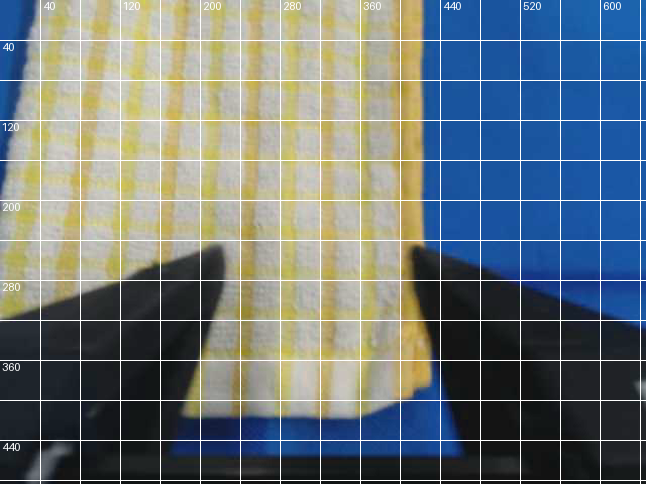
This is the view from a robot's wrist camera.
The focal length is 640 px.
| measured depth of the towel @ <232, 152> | 8.2 in. |
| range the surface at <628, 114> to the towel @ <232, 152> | 6.2 in. |
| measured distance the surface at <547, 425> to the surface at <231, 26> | 6.9 in. |
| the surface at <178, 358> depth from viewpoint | 5.4 in. |
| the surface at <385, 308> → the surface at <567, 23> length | 5.8 in. |
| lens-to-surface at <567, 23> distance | 10.3 in. |
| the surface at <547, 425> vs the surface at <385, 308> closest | The surface at <547, 425>. |
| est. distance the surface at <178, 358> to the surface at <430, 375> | 3.9 in. |
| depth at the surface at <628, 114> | 9.9 in. |
